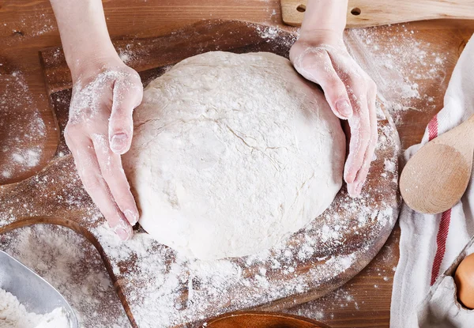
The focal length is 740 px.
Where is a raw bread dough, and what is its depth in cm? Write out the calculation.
Position in the image: (232, 154)
Edges: (136, 198), (330, 110)
Apparent size = √((330 - 136)² + (198 - 110)²) = 213 px
Actual size ≈ 20.5 cm
Distance from the camera = focal length · actual size / apparent size = 740 · 20.5 / 213 = 71.2 cm
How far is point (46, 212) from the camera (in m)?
0.760
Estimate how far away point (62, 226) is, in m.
0.769
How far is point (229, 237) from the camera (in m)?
0.703
